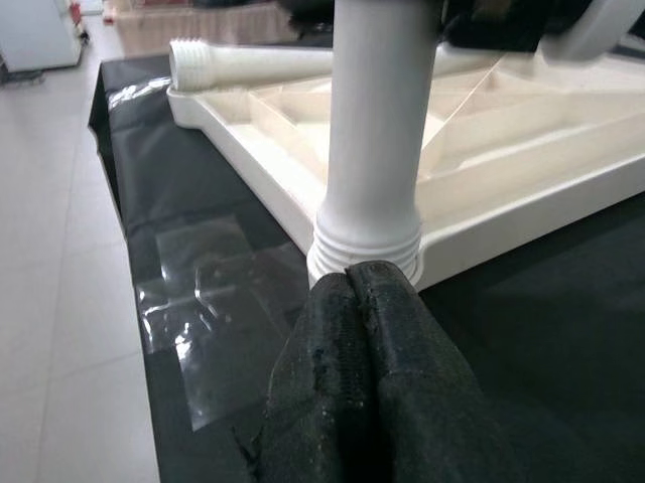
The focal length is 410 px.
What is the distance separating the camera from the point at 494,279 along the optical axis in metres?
0.228

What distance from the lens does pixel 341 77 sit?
12.9 cm

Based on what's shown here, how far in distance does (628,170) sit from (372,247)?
205 mm

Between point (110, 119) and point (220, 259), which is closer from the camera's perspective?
point (220, 259)

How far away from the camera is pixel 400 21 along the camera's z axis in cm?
11.1

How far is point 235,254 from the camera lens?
0.258 m

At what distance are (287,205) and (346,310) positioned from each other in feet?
0.612

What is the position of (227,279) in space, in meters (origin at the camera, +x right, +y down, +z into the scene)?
(-0.059, 0.023, 0.239)

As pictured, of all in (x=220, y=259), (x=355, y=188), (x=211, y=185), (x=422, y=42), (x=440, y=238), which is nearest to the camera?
(x=422, y=42)

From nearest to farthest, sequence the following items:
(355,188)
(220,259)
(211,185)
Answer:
(355,188) < (220,259) < (211,185)

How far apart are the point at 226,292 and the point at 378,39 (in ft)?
0.528

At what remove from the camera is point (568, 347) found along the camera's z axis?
0.635 feet

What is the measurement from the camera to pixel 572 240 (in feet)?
0.835

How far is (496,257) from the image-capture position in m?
0.241

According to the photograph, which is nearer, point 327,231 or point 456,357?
point 456,357

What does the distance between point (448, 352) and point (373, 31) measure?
92mm

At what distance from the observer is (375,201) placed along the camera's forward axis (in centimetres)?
14.9

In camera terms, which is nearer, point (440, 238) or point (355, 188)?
point (355, 188)

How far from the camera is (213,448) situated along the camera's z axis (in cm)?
16.3

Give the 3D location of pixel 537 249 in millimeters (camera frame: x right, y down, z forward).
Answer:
(128, 5, 248)

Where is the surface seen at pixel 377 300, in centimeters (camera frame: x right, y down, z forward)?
(0.9, 1.1, 7.4)

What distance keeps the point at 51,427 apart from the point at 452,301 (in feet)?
3.178

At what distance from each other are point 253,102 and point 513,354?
30.6 cm
